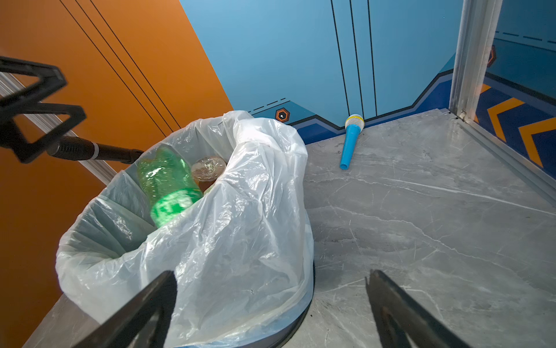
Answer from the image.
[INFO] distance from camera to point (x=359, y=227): 370 mm
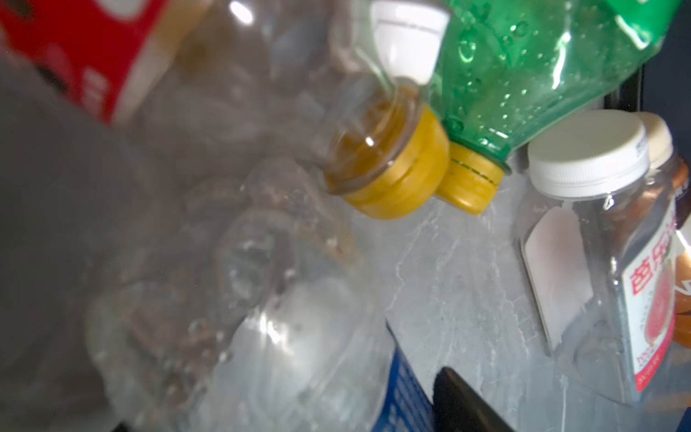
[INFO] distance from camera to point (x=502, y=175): 116 mm
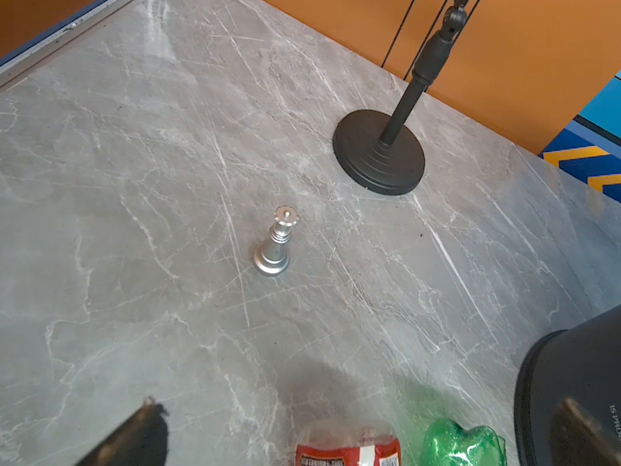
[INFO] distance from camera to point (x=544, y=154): 572 mm
